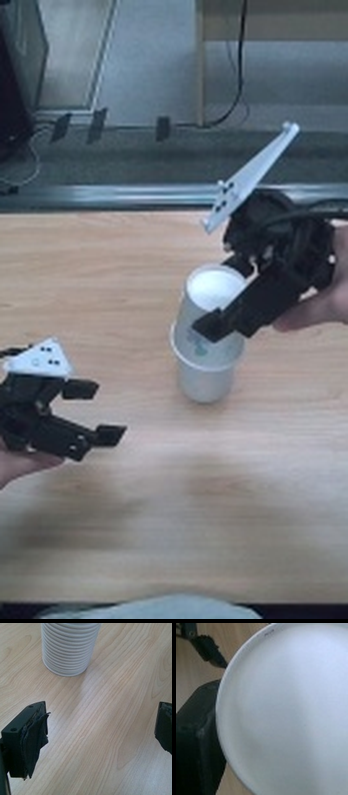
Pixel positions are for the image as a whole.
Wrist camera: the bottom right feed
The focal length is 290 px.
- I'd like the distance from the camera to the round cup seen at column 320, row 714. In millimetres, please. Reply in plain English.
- The round cup seen at column 320, row 714 has a depth from the camera of 77 millimetres.
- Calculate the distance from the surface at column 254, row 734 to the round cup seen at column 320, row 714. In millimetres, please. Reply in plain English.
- The surface at column 254, row 734 and the round cup seen at column 320, row 714 are 19 millimetres apart.
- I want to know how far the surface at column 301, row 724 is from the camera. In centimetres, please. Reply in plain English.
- The range from the camera to the surface at column 301, row 724 is 7.8 centimetres.
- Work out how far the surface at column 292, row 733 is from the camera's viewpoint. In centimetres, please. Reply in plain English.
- In camera coordinates, the surface at column 292, row 733 has a depth of 7.8 centimetres.
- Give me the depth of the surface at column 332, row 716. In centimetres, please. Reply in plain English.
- The surface at column 332, row 716 lies at roughly 7.7 centimetres from the camera.
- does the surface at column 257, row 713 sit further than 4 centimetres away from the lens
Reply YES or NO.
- YES
